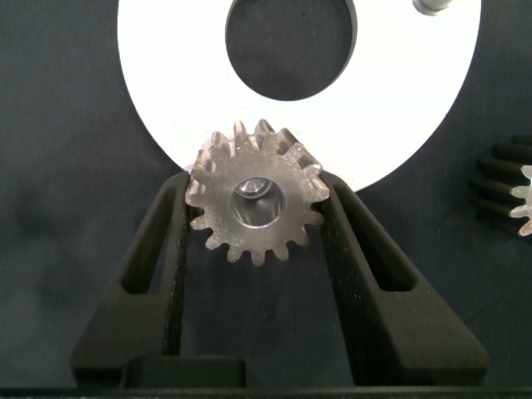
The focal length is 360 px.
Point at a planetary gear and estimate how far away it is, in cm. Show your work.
Pixel: (224, 226)
Endpoints: (196, 159), (306, 229)
Size in pixels = √((306 - 196)² + (229 - 159)²) = 130 px
Actual size ≈ 3.8 cm
Distance from the camera = focal length × actual size / size in pixels = 360 × 3.8 / 130 = 10.5 cm
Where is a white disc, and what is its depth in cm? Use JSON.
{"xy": [180, 122], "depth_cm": 14.9}
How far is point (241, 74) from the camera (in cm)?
14.8
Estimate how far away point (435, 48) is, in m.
0.133
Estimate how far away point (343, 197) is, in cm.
10.6
